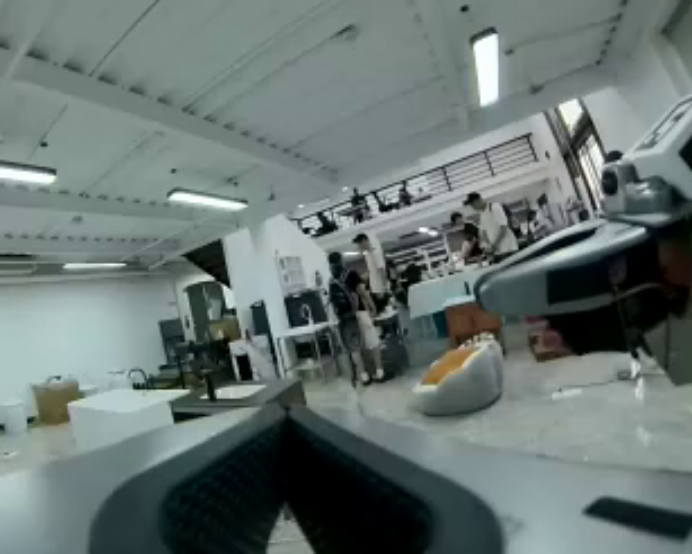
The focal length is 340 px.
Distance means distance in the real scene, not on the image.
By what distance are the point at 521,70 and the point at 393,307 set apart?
347.1 cm

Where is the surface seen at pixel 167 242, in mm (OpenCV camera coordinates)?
(-3368, -626, 5866)

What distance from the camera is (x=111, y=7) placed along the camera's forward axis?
119.9cm

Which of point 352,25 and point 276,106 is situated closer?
point 352,25

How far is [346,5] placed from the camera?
5.927 ft

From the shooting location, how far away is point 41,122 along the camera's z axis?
177.3 cm

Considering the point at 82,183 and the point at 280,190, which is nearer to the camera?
the point at 82,183

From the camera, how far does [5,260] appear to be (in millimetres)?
3596

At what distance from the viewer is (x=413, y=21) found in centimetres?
212.6

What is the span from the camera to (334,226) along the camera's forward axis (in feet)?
26.559

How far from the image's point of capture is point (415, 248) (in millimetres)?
8296

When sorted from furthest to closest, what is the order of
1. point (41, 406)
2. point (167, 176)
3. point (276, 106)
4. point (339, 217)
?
point (339, 217) > point (41, 406) > point (167, 176) > point (276, 106)

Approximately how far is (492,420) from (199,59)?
11.356ft

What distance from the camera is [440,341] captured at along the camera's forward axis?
482.6cm

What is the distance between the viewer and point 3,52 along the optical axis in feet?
3.406

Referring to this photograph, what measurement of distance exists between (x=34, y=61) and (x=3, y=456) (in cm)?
469.0

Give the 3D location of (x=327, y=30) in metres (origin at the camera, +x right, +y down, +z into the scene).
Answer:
(-0.071, -1.698, 2.002)

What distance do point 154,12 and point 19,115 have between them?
1.361 meters

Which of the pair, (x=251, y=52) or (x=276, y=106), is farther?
(x=276, y=106)

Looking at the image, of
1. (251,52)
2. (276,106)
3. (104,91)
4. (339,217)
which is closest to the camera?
(104,91)

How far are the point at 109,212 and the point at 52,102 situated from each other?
2.163 metres

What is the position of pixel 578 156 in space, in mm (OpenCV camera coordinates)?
(5411, -2596, 6989)

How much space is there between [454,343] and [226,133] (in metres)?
3.562
